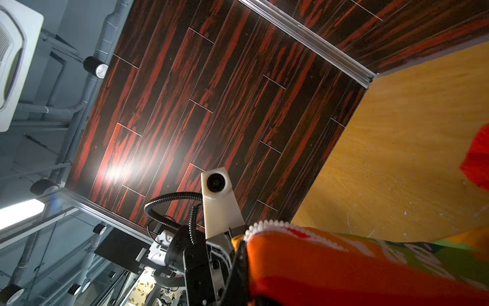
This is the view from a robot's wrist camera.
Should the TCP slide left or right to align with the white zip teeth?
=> right
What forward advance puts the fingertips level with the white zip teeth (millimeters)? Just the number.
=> 8
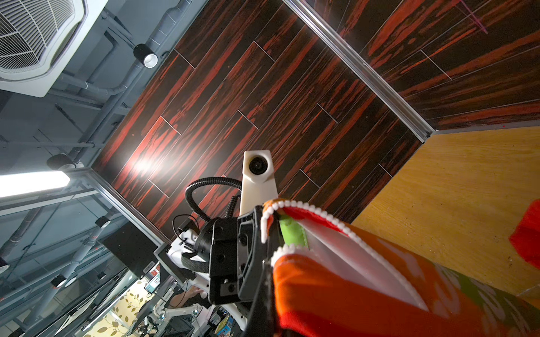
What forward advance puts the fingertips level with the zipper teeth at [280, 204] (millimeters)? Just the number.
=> 24
